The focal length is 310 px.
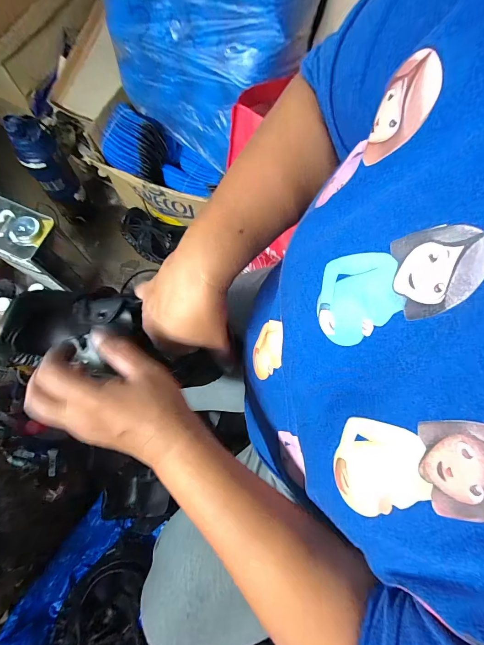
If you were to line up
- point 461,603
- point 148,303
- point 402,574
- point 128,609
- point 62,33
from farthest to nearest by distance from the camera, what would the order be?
point 62,33, point 128,609, point 148,303, point 402,574, point 461,603

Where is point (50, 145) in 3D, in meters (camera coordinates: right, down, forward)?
(-0.429, -0.388, 0.711)

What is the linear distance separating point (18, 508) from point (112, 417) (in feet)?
1.405

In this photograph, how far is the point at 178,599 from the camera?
323 millimetres

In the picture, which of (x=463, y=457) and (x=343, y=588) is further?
(x=343, y=588)

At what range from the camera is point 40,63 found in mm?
773

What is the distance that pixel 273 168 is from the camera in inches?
10.02

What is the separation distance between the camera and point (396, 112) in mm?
161

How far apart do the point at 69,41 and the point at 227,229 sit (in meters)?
0.922

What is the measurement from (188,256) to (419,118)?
16.7 centimetres

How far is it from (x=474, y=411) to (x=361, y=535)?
3.84 inches

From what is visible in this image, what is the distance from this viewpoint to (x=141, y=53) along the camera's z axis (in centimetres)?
59.6

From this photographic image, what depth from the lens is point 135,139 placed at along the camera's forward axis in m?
0.685

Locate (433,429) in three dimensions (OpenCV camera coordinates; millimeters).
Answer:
(89, 51, 144)

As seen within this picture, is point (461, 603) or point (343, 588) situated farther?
point (343, 588)

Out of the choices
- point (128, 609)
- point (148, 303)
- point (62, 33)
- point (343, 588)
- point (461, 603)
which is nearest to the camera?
point (461, 603)

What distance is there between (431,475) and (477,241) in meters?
0.109

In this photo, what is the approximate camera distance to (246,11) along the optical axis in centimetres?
47.3

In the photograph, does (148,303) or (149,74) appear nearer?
(148,303)

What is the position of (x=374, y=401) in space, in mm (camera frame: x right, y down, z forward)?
(71, 44, 167)

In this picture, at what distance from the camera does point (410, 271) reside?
0.164m

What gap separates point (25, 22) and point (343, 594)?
111.8cm

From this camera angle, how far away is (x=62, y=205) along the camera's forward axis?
831 mm
